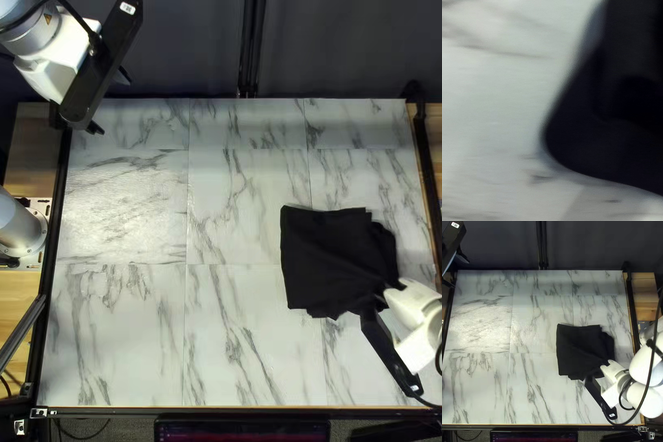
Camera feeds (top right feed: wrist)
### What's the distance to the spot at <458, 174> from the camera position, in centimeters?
25.3 cm

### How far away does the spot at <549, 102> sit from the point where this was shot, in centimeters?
25.1 cm

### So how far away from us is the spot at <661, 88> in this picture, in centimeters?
23.9 cm

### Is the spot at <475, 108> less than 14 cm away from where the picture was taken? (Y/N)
N

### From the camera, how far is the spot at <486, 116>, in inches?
9.5 in

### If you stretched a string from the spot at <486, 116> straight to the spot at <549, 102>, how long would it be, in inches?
1.4 in

